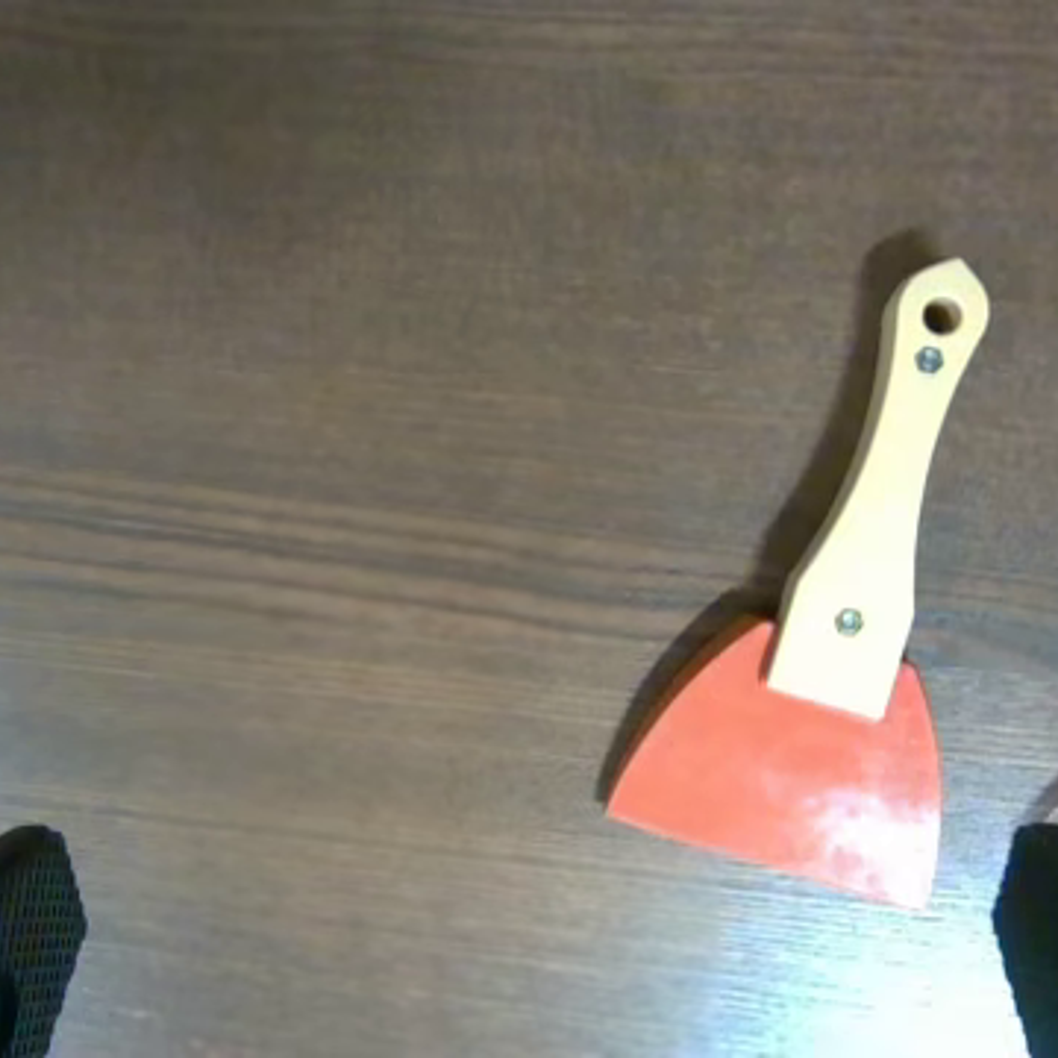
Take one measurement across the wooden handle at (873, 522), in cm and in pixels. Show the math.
Actual size: about 13.0 cm
Edges: (820, 704), (952, 259)
Apparent size = sqrt((952 - 820)^2 + (704 - 259)^2) = 464 px
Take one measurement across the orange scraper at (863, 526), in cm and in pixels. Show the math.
Actual size: about 18.0 cm
Edges: (765, 862), (941, 262)
Apparent size = sqrt((941 - 765)^2 + (862 - 262)^2) = 625 px
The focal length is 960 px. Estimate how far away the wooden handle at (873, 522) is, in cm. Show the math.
Distance from the camera = focal length * actual size / apparent size = 960 * 13.0 / 464 = 26.9 cm
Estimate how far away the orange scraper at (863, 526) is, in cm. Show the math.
Distance from the camera = focal length * actual size / apparent size = 960 * 18.0 / 625 = 27.6 cm
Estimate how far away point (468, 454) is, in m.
0.29
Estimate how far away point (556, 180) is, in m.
0.29
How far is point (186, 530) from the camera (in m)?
0.30
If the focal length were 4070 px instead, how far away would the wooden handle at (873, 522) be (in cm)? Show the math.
Distance from the camera = focal length * actual size / apparent size = 4070 * 13.0 / 464 = 114.0 cm
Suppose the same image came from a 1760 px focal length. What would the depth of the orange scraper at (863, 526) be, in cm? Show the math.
Distance from the camera = focal length * actual size / apparent size = 1760 * 18.0 / 625 = 50.7 cm
